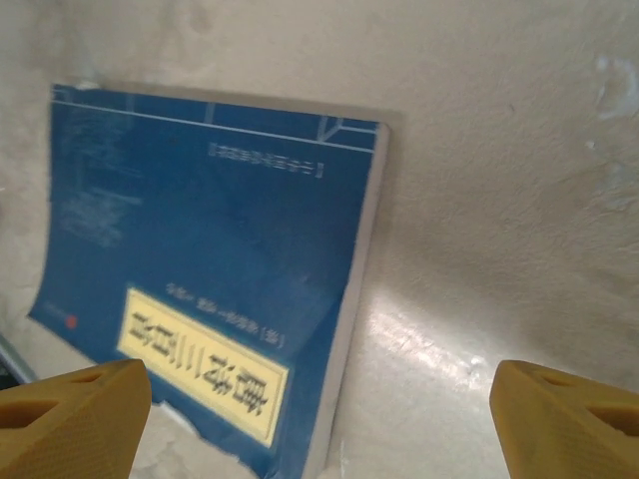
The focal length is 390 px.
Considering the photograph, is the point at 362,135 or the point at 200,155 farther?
the point at 200,155

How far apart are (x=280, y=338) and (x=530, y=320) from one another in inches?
3.14

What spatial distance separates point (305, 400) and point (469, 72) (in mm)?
114

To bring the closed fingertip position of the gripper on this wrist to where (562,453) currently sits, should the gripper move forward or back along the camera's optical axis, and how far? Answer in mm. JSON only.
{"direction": "back", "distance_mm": 25}

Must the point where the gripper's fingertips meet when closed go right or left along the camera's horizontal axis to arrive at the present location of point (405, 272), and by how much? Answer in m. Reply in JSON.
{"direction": "right", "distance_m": 0.027}

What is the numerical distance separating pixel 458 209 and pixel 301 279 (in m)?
0.06

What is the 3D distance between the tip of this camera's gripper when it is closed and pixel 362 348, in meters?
0.04

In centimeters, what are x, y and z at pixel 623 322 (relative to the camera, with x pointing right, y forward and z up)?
(7.5, 9.5, -2.1)

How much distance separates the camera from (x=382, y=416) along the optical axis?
133mm

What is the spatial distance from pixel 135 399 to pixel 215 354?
0.223 ft

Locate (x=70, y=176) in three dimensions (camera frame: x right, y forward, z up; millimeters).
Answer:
(-127, 201, 31)

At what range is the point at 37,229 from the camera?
246 millimetres

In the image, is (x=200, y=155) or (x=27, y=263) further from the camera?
(x=27, y=263)

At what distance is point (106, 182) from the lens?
185 mm

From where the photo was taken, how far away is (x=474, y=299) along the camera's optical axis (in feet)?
0.37

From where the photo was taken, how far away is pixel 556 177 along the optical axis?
0.325 ft

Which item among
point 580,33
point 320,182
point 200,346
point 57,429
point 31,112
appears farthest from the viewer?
point 31,112

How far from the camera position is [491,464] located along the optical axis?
116 mm

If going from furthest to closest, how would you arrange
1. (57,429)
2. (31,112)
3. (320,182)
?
(31,112), (320,182), (57,429)

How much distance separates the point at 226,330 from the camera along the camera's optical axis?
0.15 meters

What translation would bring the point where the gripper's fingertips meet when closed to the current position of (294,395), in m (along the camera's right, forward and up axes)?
(-0.009, 0.043, -0.021)

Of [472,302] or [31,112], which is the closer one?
[472,302]

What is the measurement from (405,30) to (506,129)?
0.04 meters

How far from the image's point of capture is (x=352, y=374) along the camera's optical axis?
13.8 cm

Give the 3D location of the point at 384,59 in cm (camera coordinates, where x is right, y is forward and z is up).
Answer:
(2.0, 11.8, 5.4)

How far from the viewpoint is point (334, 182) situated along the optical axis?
122mm

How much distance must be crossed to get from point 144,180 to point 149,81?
0.04m
